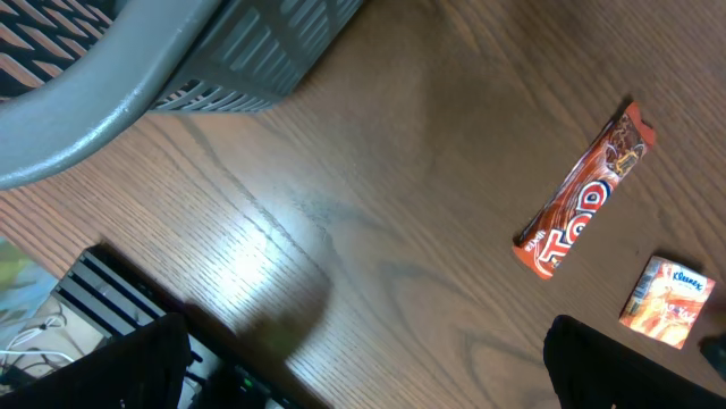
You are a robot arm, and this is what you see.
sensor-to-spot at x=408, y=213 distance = 37.3 cm.
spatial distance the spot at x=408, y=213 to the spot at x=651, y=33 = 29.0 cm.
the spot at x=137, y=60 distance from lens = 9.1 cm.
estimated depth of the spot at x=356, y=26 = 35.2 cm.
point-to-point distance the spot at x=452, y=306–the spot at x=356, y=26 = 29.5 cm.
